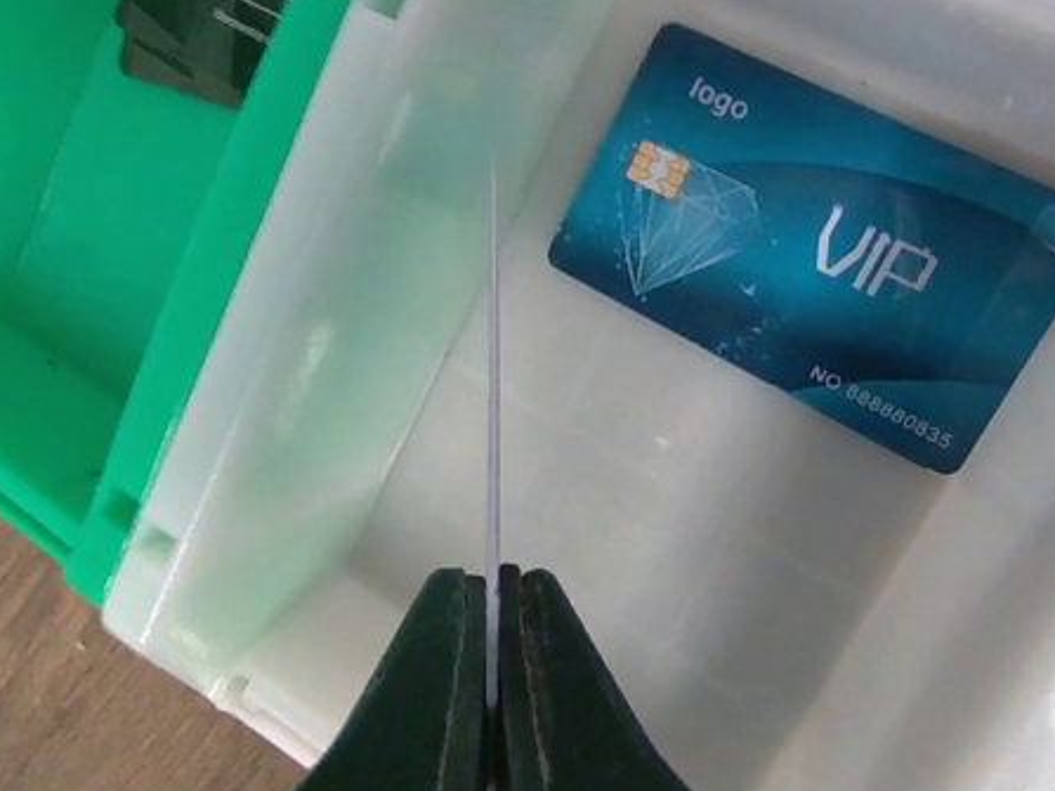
1. Quick check: is the blue credit card too wide for fingers that open to 20 mm?
A. No
B. Yes
B
2. From the white bin at (888,659), is the blue credit card down or up in the frame?
A. down
B. up
B
3. In which direction, left or right, would the white bin at (888,659) need to slide to be horizontally centred in this wrist-camera image?
A. left
B. right
A
